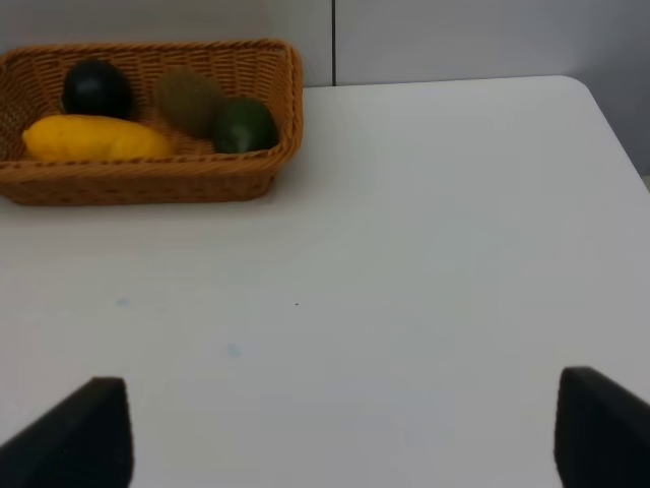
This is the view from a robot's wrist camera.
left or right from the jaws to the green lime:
left
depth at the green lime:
49.8cm
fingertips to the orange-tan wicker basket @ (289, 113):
40.2cm
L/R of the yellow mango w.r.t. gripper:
left
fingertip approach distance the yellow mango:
38.6cm
